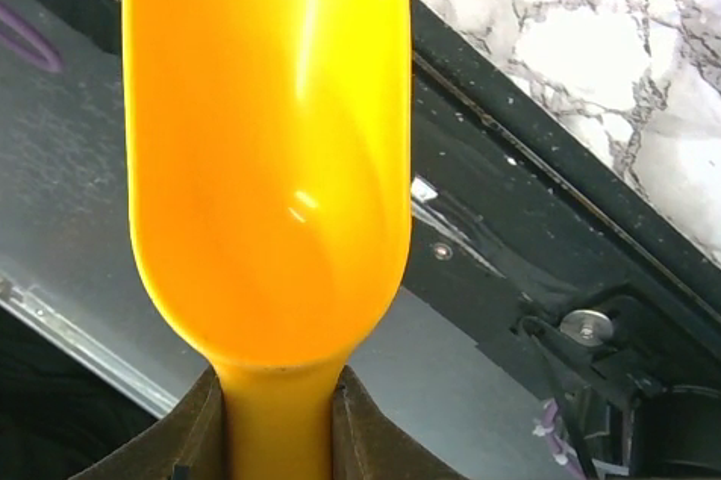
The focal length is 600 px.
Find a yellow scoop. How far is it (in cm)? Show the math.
Position in the image: (267, 38)
Endpoints: (150, 292), (394, 292)
Apparent span = 394 − 150 = 244 px
True span ≈ 5.1 cm
Distance from the camera = focal length × true span / apparent span = 600 × 5.1 / 244 = 12.5 cm
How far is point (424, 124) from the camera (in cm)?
31.7
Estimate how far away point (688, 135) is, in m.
0.264
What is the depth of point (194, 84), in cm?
13.0
